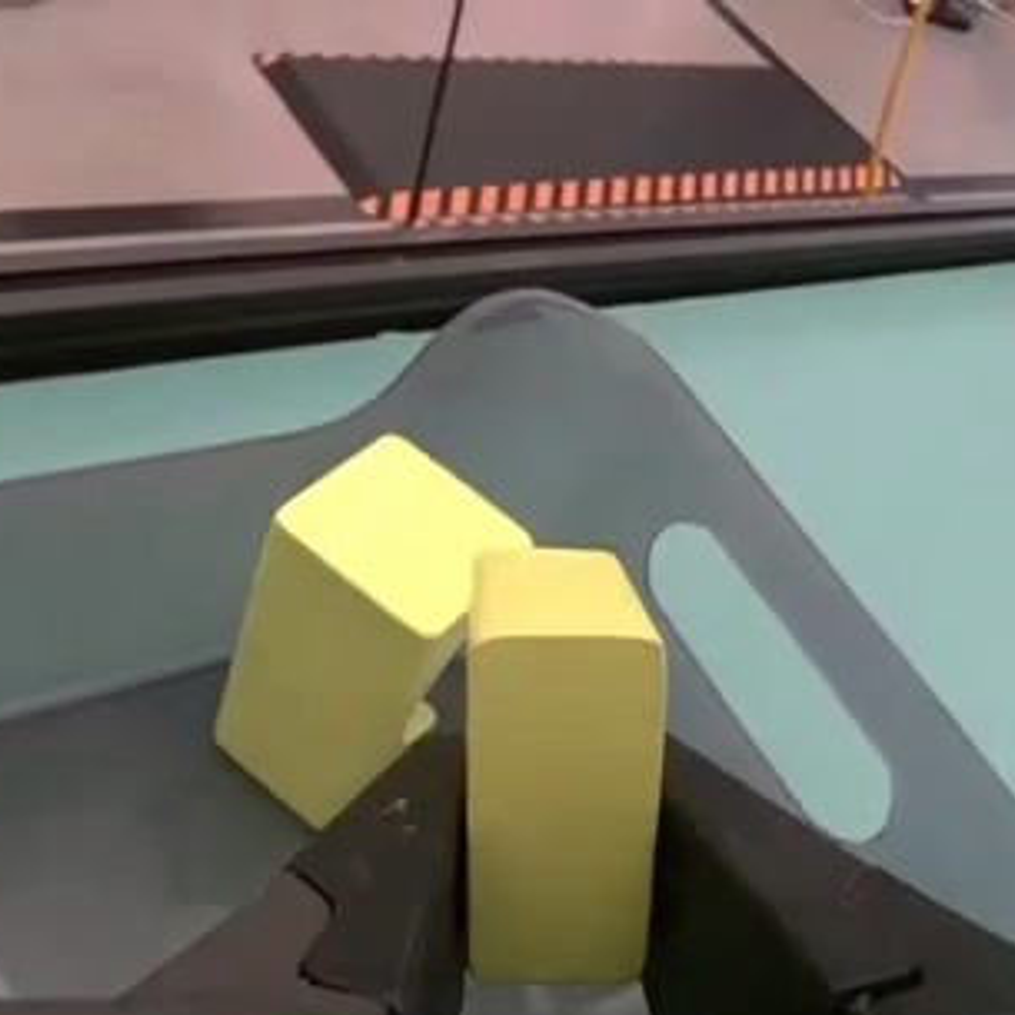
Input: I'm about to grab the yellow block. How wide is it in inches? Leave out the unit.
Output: 0.6
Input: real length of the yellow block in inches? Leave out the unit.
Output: 1.6
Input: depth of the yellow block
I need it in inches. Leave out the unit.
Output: 3.5
